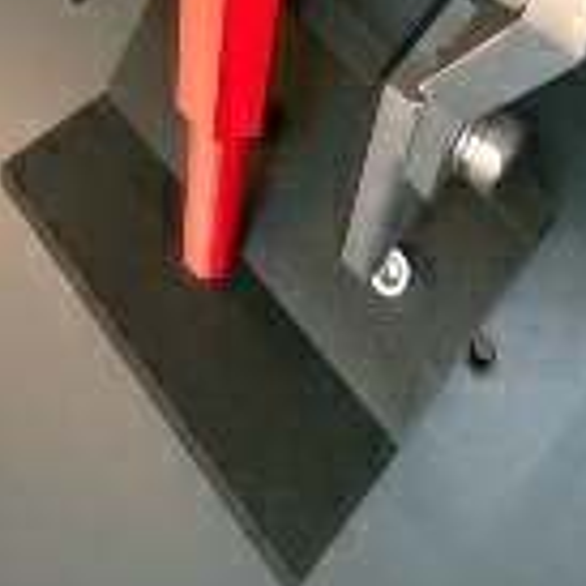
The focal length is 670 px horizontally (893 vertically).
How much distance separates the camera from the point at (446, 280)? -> About 17.4 cm
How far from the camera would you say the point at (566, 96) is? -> About 16.9 cm
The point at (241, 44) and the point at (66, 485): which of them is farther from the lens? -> The point at (66, 485)
